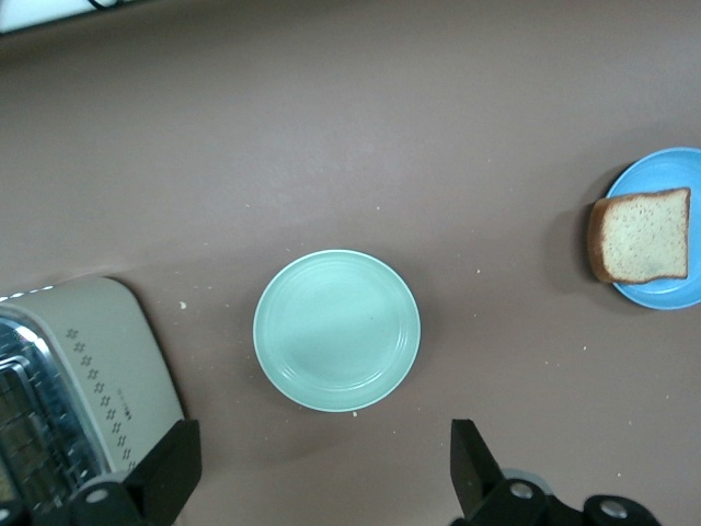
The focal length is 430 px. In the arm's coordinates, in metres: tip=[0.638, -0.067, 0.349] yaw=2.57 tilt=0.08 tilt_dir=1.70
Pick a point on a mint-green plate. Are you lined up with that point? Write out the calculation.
Mint-green plate: at (336, 323)
Where the gripper would land: (330, 277)
Offset right in the picture ≈ 0.005 m
Offset up in the picture ≈ -0.058 m
Picture right, in the arm's axes = (cos(yaw), sin(yaw)) = (cos(2.57), sin(2.57)) = (-0.841, 0.541)
Picture up, in the arm's axes = (-sin(yaw), cos(yaw)) = (-0.541, -0.841)
Move = offset right × picture right + offset up × picture up = 0.005 × (-0.841, 0.541) + (-0.058) × (-0.541, -0.841) = (0.027, 0.051) m
Goal = tip + move = (0.638, -0.067) + (0.027, 0.051) = (0.665, -0.016) m
Length of the move = √(0.027² + 0.051²) = 0.058 m
Lined up (within 0.02 m)? 0.058 ≥ 0.02, so no
